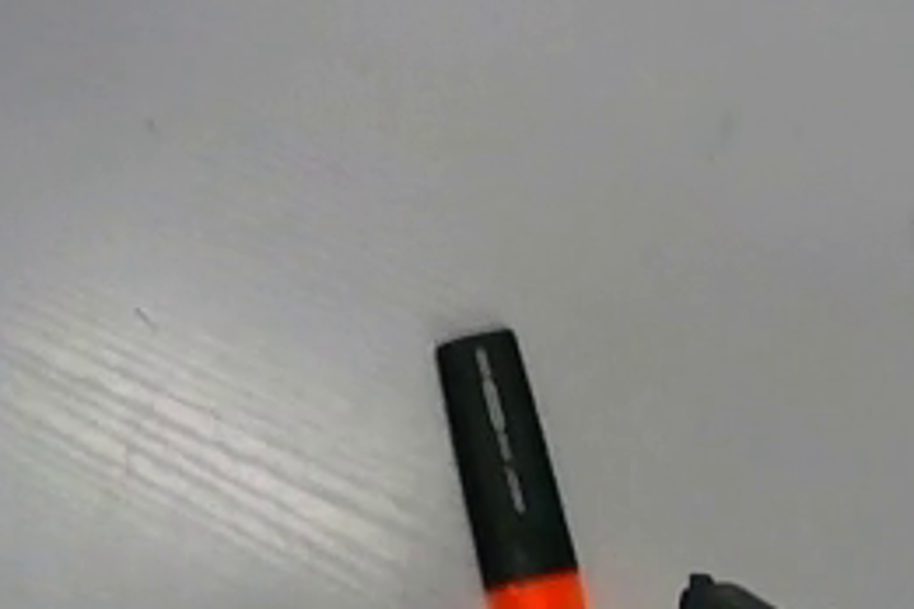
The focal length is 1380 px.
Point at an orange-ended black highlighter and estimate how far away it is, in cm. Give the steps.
Position in the image: (527, 554)
Edge pixels: (472, 526), (563, 504)
Apparent size = √((563 − 472)² + (526 − 504)²) = 94 px
Real size ≈ 2.6 cm
Depth = focal length × real size / apparent size = 1380 × 2.6 / 94 = 38.2 cm
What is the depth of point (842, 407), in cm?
40.6
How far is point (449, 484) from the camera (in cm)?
39.8
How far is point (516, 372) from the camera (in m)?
0.392
